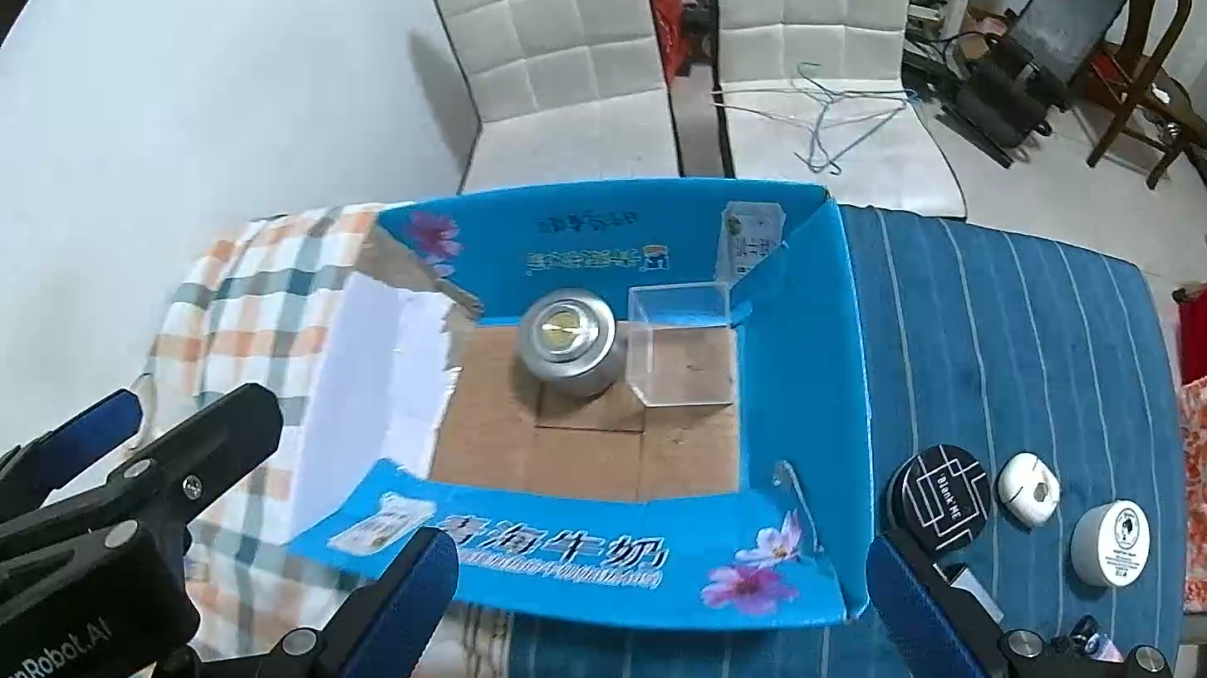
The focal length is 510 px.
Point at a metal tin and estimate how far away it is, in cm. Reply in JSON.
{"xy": [570, 336], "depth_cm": 33.4}
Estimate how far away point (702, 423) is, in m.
0.358
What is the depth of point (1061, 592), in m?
0.284
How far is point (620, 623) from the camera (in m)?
0.217
